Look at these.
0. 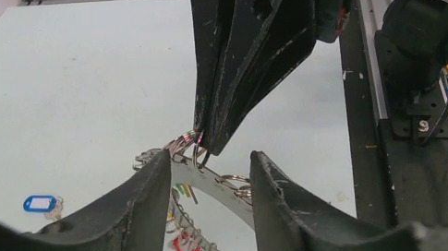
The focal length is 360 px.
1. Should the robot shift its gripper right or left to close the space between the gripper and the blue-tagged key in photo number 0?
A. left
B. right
A
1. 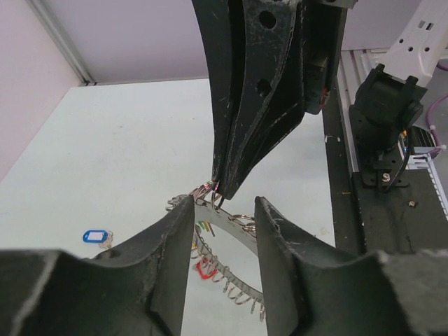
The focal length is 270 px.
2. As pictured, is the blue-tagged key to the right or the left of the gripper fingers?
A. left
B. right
A
